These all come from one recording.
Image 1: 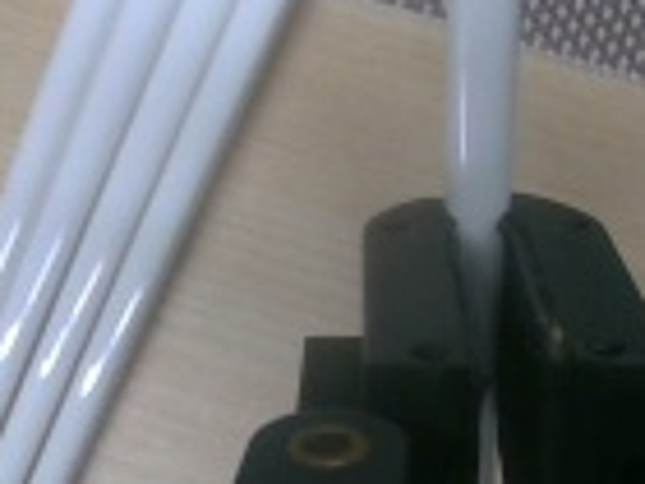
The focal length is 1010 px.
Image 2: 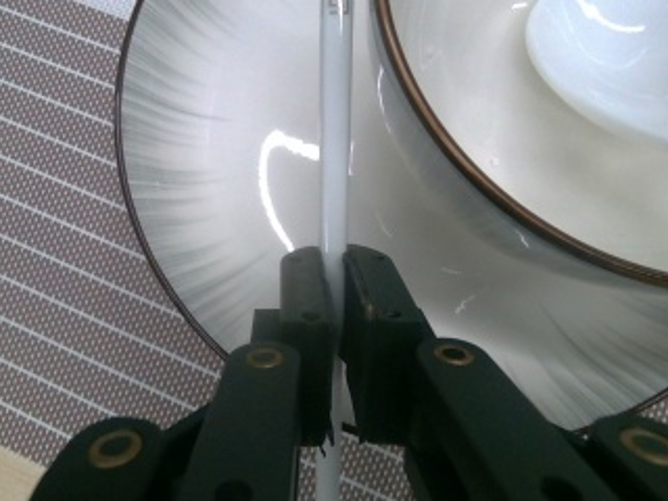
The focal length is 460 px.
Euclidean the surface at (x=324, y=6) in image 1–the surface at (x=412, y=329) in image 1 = 2.9 in
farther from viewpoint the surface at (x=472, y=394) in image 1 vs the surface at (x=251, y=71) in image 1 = The surface at (x=251, y=71) in image 1
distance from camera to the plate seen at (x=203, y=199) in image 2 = 5.3 in
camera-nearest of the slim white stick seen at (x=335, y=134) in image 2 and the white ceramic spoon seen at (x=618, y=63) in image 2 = The slim white stick
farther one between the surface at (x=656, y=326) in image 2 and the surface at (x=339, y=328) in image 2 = The surface at (x=656, y=326) in image 2
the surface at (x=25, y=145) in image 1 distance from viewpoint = 5.8 in
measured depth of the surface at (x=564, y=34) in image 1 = 5.2 in
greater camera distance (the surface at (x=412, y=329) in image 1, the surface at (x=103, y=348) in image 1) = The surface at (x=103, y=348) in image 1
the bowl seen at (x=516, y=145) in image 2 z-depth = 5.4 in
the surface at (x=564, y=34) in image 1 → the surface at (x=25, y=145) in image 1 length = 3.1 in
